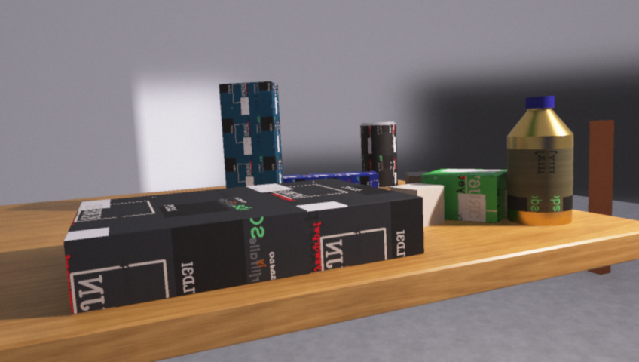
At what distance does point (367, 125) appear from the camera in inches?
34.42

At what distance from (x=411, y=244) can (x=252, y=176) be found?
1.089ft

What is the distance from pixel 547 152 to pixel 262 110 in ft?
1.242

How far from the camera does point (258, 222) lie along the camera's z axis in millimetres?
381

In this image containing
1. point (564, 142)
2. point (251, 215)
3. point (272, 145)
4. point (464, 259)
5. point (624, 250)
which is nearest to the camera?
point (251, 215)

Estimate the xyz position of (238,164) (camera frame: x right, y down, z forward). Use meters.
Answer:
(-0.119, -0.025, 0.708)

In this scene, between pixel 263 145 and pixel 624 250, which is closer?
pixel 624 250

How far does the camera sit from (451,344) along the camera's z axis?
2.067 meters

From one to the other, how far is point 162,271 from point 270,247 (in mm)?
83

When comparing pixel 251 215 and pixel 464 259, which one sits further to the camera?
pixel 464 259

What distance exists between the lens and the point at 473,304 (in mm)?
2497

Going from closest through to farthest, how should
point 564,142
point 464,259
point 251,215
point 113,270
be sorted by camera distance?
point 113,270
point 251,215
point 464,259
point 564,142

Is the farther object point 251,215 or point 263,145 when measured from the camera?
point 263,145

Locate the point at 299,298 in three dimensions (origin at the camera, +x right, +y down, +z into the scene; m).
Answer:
(-0.015, 0.087, 0.358)

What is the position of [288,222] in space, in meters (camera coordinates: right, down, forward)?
(-0.025, 0.034, 0.391)

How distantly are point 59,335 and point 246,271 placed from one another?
133 mm

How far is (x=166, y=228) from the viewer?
0.354 meters

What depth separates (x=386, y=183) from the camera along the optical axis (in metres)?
0.879

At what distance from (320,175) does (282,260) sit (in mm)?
420

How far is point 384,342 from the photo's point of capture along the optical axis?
6.924ft

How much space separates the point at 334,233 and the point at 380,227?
4.5 cm

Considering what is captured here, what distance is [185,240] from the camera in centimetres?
36.0

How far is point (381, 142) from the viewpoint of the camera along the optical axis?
869 millimetres
